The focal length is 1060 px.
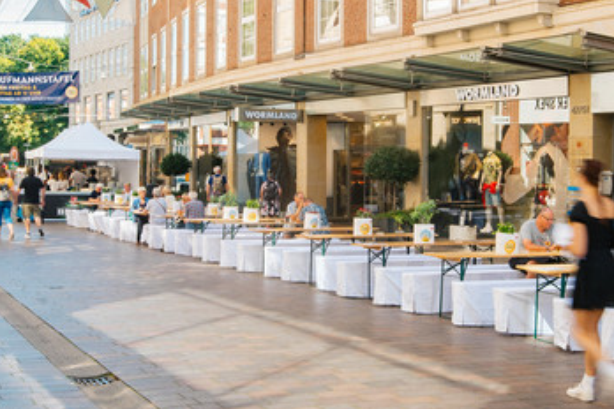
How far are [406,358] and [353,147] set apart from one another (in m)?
18.2

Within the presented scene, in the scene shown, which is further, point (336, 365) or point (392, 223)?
point (392, 223)

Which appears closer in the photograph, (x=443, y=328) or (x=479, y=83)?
(x=443, y=328)

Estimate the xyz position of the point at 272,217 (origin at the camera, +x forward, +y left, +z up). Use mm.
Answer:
(23266, 753, -283)

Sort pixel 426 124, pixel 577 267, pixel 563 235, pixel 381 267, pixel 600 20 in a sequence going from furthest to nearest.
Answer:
pixel 426 124
pixel 600 20
pixel 381 267
pixel 563 235
pixel 577 267

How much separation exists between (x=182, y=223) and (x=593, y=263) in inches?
613

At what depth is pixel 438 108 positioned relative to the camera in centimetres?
2330

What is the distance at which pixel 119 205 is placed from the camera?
28.7 m

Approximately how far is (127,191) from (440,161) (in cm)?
1394

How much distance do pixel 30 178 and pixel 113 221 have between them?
7.52 ft

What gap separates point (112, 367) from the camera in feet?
30.9

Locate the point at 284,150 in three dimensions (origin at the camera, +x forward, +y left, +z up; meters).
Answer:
(31.66, 0.66, 1.62)

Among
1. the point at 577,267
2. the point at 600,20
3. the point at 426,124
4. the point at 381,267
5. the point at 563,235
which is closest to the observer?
the point at 577,267

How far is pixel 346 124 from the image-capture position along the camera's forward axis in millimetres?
28077

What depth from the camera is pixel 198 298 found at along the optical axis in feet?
46.8

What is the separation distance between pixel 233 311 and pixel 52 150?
18704mm

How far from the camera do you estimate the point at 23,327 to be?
38.9ft

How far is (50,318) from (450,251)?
500cm

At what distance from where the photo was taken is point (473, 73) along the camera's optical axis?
1988cm

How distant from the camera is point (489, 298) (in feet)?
38.7

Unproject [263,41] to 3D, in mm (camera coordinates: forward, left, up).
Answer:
(31496, 1290, 4891)

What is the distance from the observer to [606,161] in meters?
18.2

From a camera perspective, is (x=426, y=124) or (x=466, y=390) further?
(x=426, y=124)
